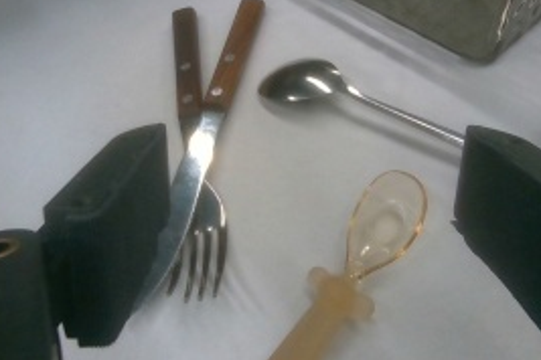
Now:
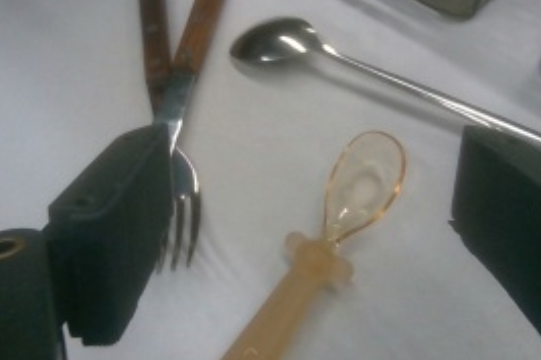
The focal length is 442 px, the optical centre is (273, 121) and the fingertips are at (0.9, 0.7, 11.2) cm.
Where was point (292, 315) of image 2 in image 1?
[314, 349]
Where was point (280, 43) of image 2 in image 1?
[306, 83]
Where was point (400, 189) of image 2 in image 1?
[421, 228]
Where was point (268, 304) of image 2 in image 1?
[291, 337]
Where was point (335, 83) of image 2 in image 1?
[359, 124]
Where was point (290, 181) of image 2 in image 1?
[314, 217]
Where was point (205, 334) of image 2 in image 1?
out of view
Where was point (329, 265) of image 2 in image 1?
[350, 301]
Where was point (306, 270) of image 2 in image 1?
[329, 305]
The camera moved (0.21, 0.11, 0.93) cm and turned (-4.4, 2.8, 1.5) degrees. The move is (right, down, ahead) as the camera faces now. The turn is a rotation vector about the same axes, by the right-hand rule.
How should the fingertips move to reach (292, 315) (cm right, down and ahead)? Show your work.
Match in image 1: (314, 349)
Lens distortion: small
Corrected for the turn = (314, 349) rotated by (4.4, -2.8, -1.5) degrees = (297, 306)
Parallax in y = 306 − 315 = -9 px, too small to triangulate
Estimated depth ≈ 14.8 cm
Right of the camera = (x − centre x) × depth ÷ focal length = (292 − 273) × 14.8 ÷ 442 = 0.6 cm
Down from the camera = (y − centre y) × depth ÷ focal length = (315 − 121) × 14.8 ÷ 442 = 6.5 cm
Offset = (right, down, depth) − fingertips = (0.6, 6.5, 14.8) − (0.9, 0.7, 11.2) = (-0.3, 5.8, 3.6) cm
Between the fingers? no
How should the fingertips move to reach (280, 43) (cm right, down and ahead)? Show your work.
Match in image 1: (306, 83)
Lens distortion: small
Corrected for the turn = (306, 83) rotated by (4.4, -2.8, -1.5) degrees = (283, 48)
Parallax in y = 48 − 43 = 5 px, too small to triangulate
Estimated depth ≈ 22.5 cm
Right of the camera = (x − centre x) × depth ÷ focal length = (280 − 273) × 22.5 ÷ 442 = 0.4 cm
Down from the camera = (y − centre y) × depth ÷ focal length = (43 − 121) × 22.5 ÷ 442 = -4.0 cm
Offset = (right, down, depth) − fingertips = (0.4, -4.0, 22.5) − (0.9, 0.7, 11.2) = (-0.5, -4.7, 11.3) cm
Between the fingers? no
